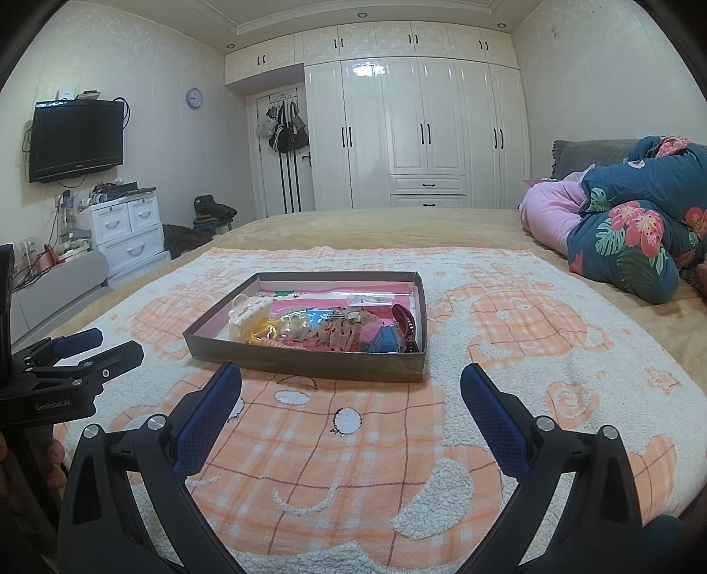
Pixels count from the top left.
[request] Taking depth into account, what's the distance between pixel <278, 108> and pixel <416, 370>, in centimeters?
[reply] 365.7cm
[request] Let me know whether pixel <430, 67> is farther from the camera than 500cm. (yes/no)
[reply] no
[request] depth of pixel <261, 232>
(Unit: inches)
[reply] 46.9in
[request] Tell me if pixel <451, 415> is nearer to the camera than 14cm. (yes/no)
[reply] no
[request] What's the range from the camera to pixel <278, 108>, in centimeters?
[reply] 281.7cm
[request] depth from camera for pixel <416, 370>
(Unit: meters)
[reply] 0.258m
